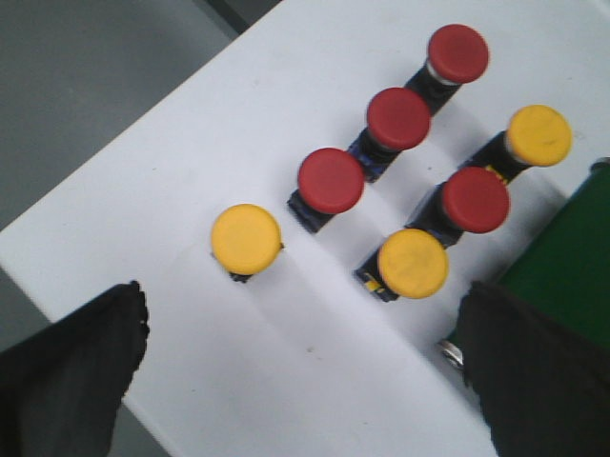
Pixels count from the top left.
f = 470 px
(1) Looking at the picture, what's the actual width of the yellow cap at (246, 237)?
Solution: 3.6 cm
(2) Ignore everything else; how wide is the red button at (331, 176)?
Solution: 3.6 cm
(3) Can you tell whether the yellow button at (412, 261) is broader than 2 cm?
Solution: Yes
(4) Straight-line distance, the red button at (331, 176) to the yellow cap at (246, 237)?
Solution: 5.8 cm
